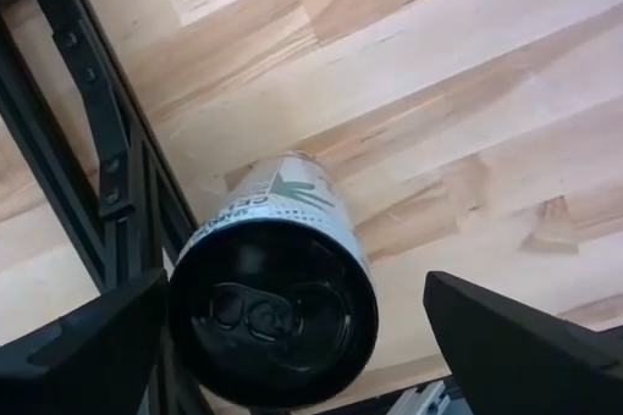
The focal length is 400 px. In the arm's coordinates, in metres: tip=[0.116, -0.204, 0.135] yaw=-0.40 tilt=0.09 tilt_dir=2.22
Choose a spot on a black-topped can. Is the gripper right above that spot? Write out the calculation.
Black-topped can: pixel (276, 304)
Going straight down, the gripper lands at: (297, 286)
Offset right in the picture ≈ -0.005 m
Offset up in the picture ≈ 0.000 m
Picture right, in the arm's axes = (cos(yaw), sin(yaw)) = (cos(-0.40), sin(-0.40)) = (0.921, -0.389)
Picture up, in the arm's axes = (-sin(yaw), cos(yaw)) = (0.389, 0.921)
Move = offset right × picture right + offset up × picture up = -0.005 × (0.921, -0.389) + 0.000 × (0.389, 0.921) = (-0.005, 0.002) m
New position = tip + move = (0.116, -0.204) + (-0.005, 0.002) = (0.111, -0.202) m
Length of the move = √((-0.005)² + 0.002²) = 0.005 m
Lined up (within 0.02 m)? 0.005 < 0.02, so yes
